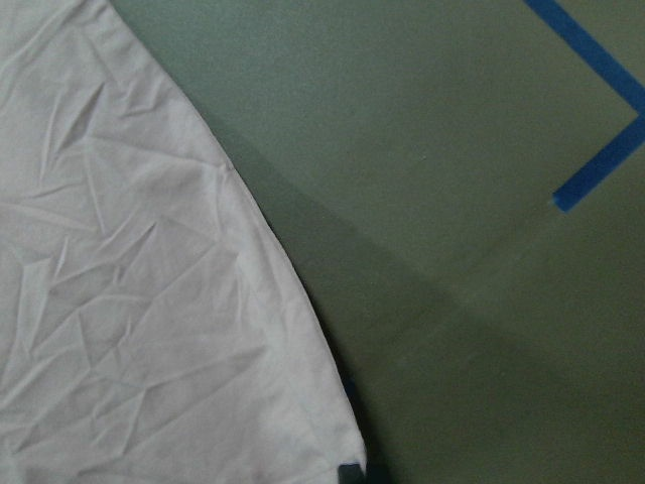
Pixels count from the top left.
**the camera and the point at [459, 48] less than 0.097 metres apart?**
No

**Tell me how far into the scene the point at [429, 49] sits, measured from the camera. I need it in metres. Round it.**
0.22 metres

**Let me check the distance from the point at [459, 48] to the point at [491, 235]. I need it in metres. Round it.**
0.09 metres

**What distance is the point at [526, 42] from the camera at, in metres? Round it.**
0.21 metres

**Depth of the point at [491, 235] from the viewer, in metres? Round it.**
0.21 metres

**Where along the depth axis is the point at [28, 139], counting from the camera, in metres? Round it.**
0.23 metres

